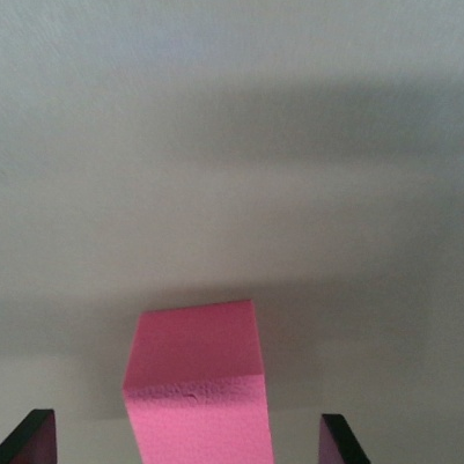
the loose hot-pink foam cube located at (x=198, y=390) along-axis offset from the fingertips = 1.9 centimeters
